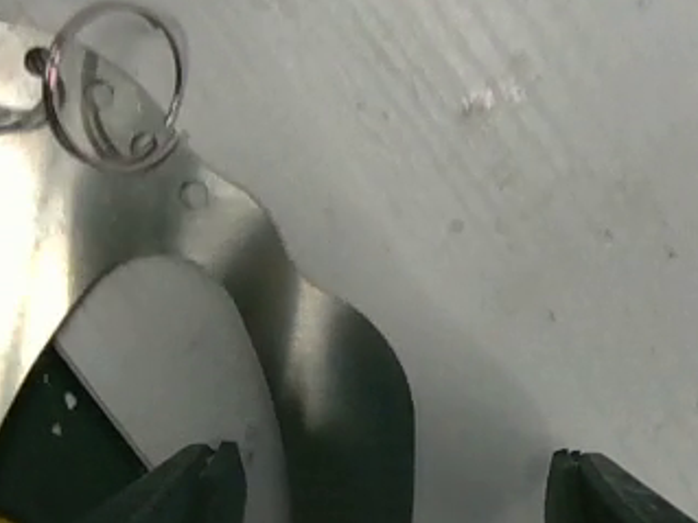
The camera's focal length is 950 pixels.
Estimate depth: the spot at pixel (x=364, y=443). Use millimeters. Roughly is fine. About 152 mm.
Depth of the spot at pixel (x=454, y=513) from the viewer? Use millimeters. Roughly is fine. About 155 mm.
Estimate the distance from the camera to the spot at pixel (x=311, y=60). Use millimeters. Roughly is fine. About 145 mm.
